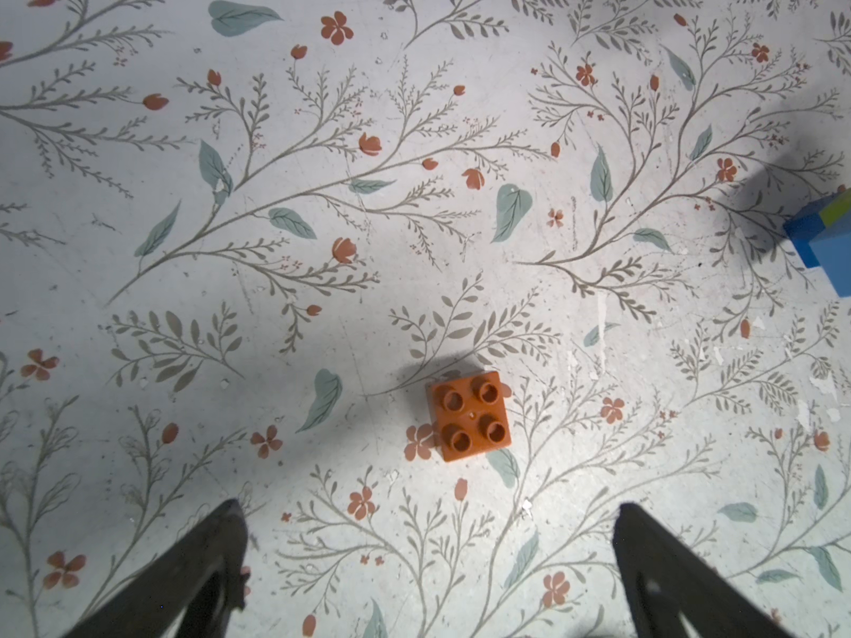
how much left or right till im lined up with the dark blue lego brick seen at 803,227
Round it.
23 cm right.
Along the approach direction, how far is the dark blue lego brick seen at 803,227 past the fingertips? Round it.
Around 16 cm.
